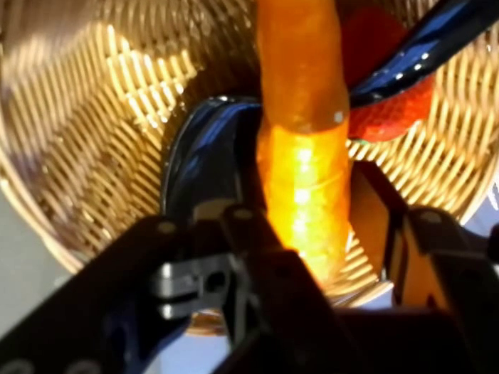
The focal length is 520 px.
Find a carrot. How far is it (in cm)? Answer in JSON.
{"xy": [295, 40], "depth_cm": 14.6}
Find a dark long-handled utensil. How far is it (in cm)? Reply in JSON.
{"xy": [471, 12], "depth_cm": 13.5}
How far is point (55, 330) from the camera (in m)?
0.086
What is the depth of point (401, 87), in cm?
15.6
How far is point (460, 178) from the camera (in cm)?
22.1
